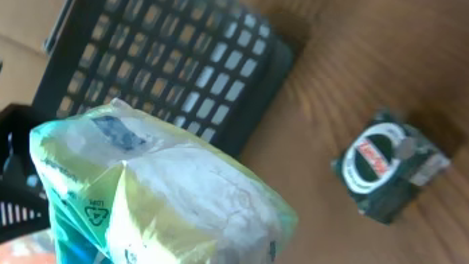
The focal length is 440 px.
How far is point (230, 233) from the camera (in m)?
0.065
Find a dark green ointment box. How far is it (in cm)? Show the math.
Pixel: (391, 160)
Edges: (353, 199), (420, 132)
Apparent size = sqrt((420 - 353)**2 + (199 - 132)**2) = 95 px
Actual size ~ 6.3 cm
Distance from the camera = focal length * actual size / apparent size = 440 * 6.3 / 95 = 29.2 cm
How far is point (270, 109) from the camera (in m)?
0.561
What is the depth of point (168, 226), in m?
0.066
